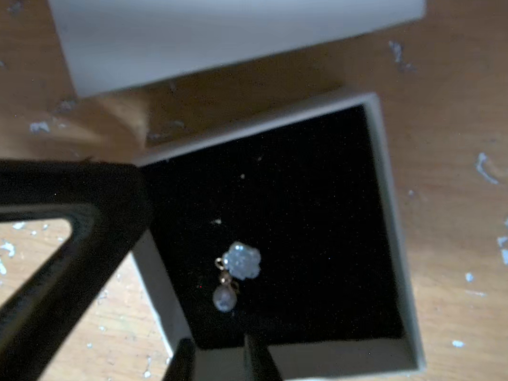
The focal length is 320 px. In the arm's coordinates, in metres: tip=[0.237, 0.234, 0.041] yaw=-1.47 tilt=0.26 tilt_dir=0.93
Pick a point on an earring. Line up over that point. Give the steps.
Earring: at (239, 271)
Going straight down, the gripper lands at: (219, 319)
Gap right in the picture ≈ 0.007 m
Gap up in the picture ≈ 0.018 m
Picture right, in the arm's axes = (cos(yaw), sin(yaw)) = (cos(-1.47), sin(-1.47)) = (0.101, -0.995)
Picture up, in the arm's axes = (-sin(yaw), cos(yaw)) = (0.995, 0.101)
Move = gap right × picture right + gap up × picture up = 0.007 × (0.101, -0.995) + 0.018 × (0.995, 0.101) = (0.019, -0.005) m
Goal = tip + move = (0.237, 0.234) + (0.019, -0.005) = (0.256, 0.229) m
Distance to move = √(0.019² + (-0.005)²) = 0.01965 m
Lined up before the move (within 0.02 m)? 0.01965 < 0.02, so yes
